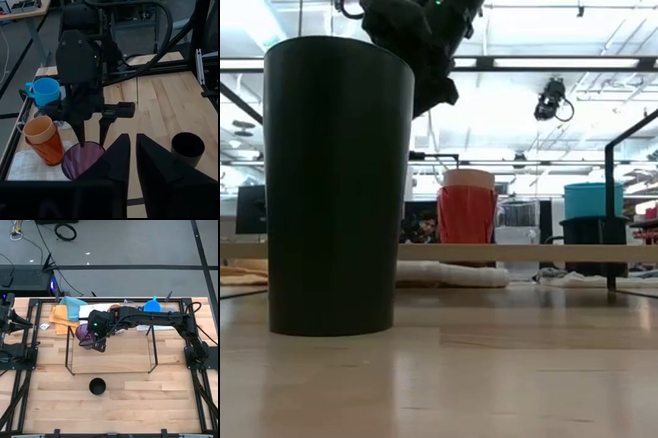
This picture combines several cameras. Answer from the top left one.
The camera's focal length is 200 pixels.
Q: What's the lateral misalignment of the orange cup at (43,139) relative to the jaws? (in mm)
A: Left by 203 millimeters
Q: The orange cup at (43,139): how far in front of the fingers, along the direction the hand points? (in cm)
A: 35.0 centimeters
